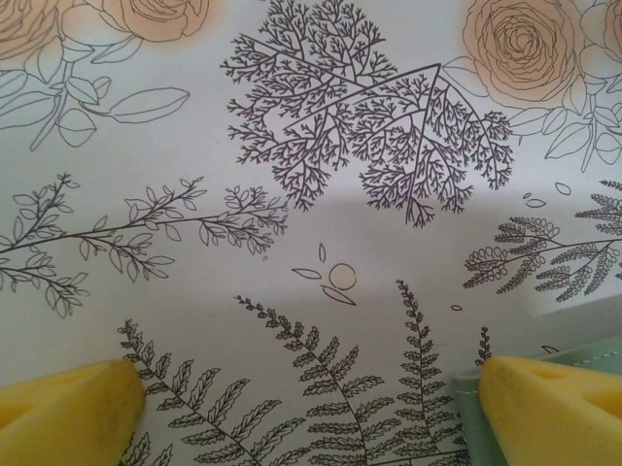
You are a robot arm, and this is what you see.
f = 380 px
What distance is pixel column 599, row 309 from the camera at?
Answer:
It's 111 millimetres away.
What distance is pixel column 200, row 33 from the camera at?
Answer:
It's 101 millimetres away.
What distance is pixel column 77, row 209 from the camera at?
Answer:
It's 95 millimetres away.
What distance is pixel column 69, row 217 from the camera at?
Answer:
It's 94 millimetres away.
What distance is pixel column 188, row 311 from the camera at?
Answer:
It's 96 millimetres away.
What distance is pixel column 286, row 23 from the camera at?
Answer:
It's 105 millimetres away.
